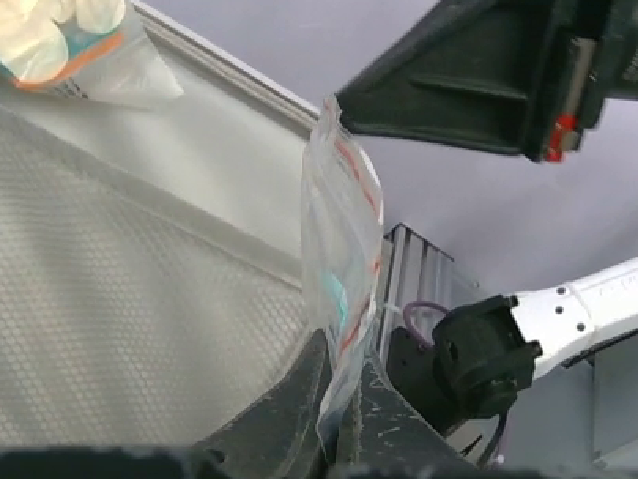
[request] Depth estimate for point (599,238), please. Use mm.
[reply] 767
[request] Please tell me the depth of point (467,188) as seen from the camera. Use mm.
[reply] 764
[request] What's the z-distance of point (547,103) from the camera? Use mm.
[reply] 238
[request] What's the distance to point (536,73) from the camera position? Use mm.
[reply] 238
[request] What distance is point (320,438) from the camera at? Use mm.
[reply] 84
